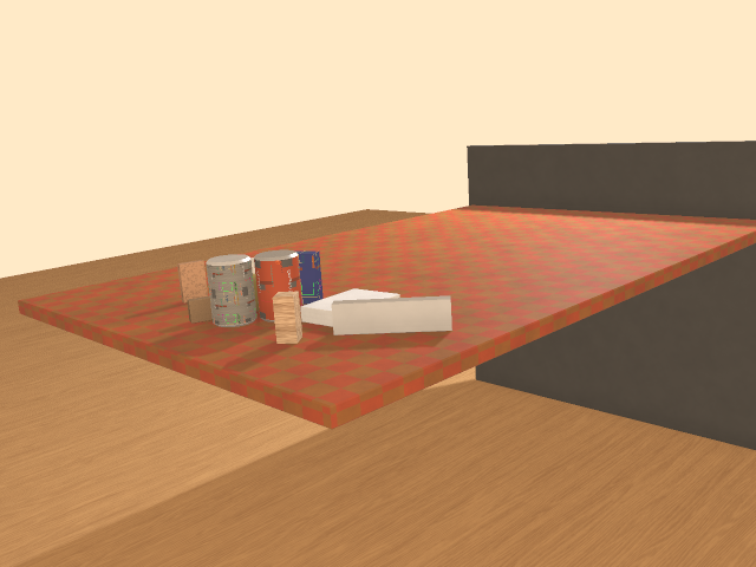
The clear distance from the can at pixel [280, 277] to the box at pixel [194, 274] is 20 centimeters.
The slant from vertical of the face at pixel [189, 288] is 1°.
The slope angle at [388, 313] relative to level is 90°.
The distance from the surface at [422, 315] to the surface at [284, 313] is 21 centimeters.
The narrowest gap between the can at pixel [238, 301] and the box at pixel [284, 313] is 11 centimeters.
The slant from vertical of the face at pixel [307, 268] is 0°.
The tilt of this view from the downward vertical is 77°.
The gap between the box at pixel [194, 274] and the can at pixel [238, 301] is 17 centimeters.
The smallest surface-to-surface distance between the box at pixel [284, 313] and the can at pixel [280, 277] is 9 centimeters.
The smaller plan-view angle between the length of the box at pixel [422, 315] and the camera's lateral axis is 5°.
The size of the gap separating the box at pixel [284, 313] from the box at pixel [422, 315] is 5 centimeters.
